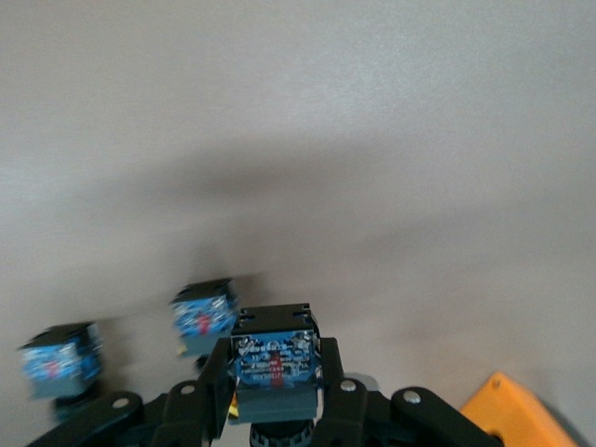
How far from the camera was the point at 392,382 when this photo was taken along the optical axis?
267 mm

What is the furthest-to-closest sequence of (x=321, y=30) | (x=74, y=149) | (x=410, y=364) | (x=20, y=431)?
(x=20, y=431) > (x=410, y=364) > (x=74, y=149) > (x=321, y=30)

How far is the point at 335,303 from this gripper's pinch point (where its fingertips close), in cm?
9.4

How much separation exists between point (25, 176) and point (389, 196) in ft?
0.773

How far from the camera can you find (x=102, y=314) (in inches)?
10.12

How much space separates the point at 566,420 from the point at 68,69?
0.422 meters

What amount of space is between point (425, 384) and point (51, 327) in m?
0.277

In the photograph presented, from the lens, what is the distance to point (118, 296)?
25.3 cm

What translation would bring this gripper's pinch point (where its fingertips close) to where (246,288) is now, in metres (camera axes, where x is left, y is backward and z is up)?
(0.027, -0.087, 0.016)

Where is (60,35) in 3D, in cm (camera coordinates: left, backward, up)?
(14.0, -20.8, 11.0)

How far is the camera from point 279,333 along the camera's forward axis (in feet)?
0.481

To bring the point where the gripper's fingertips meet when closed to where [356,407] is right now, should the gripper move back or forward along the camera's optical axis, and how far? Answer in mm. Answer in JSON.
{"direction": "back", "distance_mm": 60}

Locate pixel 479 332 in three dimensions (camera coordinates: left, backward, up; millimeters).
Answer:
(-127, -255, -77)

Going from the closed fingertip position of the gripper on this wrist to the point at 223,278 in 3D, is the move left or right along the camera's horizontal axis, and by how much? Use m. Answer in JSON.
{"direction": "left", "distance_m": 0.042}

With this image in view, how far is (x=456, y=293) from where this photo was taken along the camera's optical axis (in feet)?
0.811

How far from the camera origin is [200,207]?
0.235 meters

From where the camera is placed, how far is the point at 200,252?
24.4 cm

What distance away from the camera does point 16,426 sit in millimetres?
282

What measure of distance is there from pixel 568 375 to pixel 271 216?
0.808 ft

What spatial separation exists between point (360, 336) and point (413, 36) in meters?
0.196

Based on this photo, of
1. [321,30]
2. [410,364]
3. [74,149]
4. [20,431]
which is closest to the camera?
[321,30]

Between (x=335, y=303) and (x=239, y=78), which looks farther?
(x=335, y=303)

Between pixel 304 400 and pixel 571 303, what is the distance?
212 millimetres

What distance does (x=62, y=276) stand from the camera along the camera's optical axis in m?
0.249

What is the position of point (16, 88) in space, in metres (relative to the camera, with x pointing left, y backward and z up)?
(0.172, -0.216, 0.083)

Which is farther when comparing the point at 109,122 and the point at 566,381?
the point at 566,381
